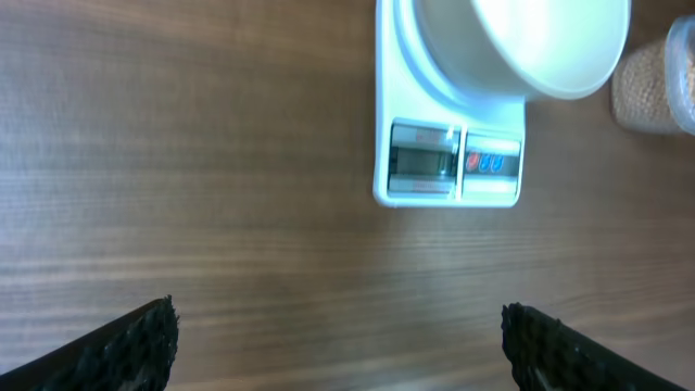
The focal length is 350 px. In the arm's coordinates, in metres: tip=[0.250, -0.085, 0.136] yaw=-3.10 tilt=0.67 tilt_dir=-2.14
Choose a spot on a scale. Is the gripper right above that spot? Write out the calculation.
Scale: at (451, 163)
Where the gripper would land: (252, 263)
Offset right in the image ≈ 0.152 m
Offset up in the image ≈ 0.076 m
Image right, in the arm's axes = (cos(yaw), sin(yaw)) = (cos(-3.10), sin(-3.10)) = (-0.999, -0.042)
Image up, in the arm's axes = (-sin(yaw), cos(yaw)) = (0.042, -0.999)
Move = offset right × image right + offset up × image up = 0.152 × (-0.999, -0.042) + 0.076 × (0.042, -0.999) = (-0.149, -0.082) m
Goal = tip + move = (0.250, -0.085) + (-0.149, -0.082) = (0.101, -0.167) m
Length of the move = √((-0.149)² + (-0.082)²) = 0.170 m
Lined up (within 0.02 m)? 0.170 ≥ 0.02, so no
